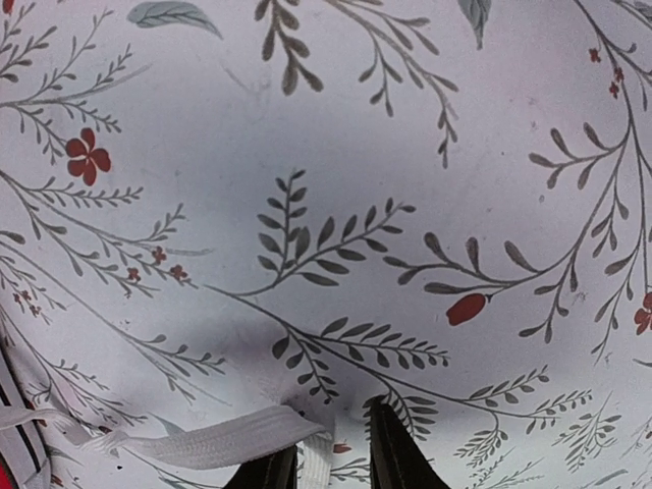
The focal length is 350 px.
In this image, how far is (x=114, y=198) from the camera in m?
0.073

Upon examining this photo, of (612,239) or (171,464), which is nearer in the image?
(612,239)

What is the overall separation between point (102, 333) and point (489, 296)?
108 mm

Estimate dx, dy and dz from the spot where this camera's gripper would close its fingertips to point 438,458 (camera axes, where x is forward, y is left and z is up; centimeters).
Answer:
(0.7, -3.7, -2.3)

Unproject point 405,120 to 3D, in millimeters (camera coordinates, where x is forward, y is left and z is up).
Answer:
(68, -16, 25)

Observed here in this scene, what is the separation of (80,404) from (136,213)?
8.3 centimetres

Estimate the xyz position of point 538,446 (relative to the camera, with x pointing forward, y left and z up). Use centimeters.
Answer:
(10.2, -8.3, -8.0)

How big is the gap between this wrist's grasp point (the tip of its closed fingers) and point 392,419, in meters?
0.019

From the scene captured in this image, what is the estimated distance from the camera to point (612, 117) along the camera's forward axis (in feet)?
0.215

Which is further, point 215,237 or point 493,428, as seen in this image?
point 493,428

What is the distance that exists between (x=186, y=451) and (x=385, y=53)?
0.125 meters

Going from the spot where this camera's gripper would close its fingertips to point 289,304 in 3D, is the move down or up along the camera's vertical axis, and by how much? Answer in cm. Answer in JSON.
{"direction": "up", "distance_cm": 3.8}

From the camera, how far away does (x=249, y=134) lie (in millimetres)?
69

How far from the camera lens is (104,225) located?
0.245 feet

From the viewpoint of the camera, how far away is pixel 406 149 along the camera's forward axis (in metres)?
0.070

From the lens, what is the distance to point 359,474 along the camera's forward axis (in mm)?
60

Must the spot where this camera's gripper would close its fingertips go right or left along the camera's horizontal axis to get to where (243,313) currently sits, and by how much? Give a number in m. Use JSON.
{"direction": "left", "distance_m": 0.022}

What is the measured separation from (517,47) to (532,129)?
20 mm

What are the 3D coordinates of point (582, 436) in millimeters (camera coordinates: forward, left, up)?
(103, -107, -82)

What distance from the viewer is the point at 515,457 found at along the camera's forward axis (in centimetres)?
10.3

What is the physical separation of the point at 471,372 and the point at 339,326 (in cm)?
4.2

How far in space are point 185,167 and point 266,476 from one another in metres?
0.070

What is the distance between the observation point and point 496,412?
0.309 ft

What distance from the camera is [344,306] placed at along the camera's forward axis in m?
0.081

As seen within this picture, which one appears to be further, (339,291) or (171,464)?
(171,464)
